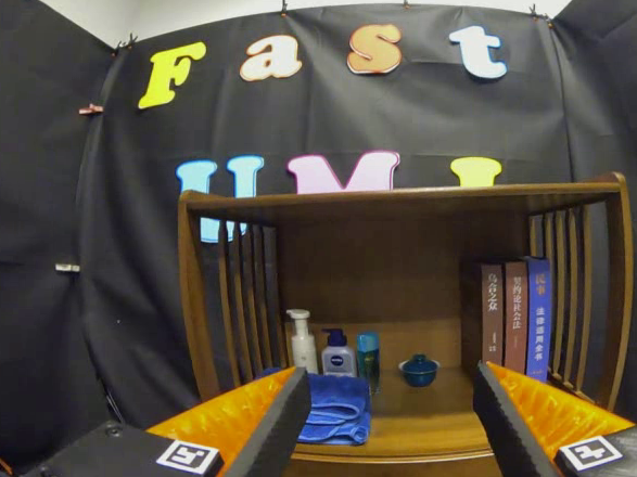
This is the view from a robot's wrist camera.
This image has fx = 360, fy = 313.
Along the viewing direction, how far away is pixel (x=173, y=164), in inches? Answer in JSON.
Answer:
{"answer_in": 47.1}
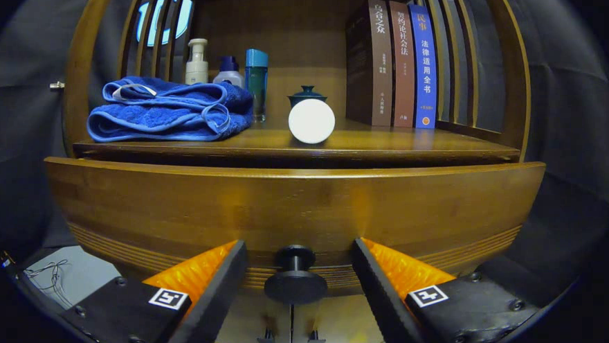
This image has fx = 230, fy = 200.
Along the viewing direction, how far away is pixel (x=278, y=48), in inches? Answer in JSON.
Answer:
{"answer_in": 17.3}
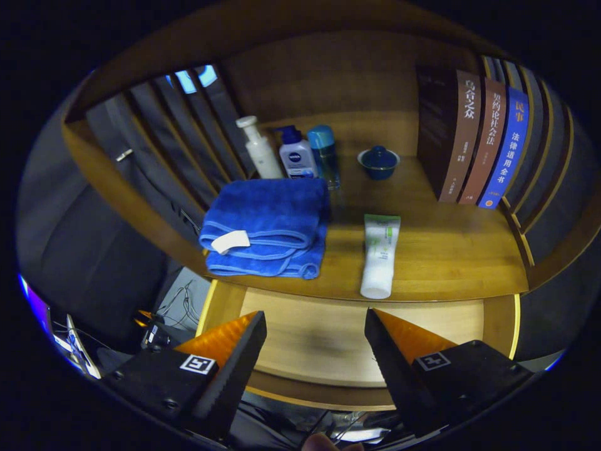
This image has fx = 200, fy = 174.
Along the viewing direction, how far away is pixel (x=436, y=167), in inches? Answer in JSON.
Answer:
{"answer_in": 10.8}
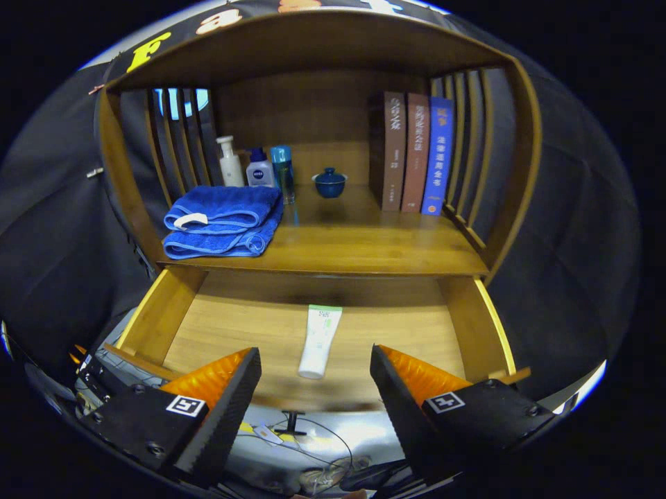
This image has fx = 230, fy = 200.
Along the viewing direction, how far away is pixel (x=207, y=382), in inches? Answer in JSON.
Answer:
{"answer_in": 3.2}
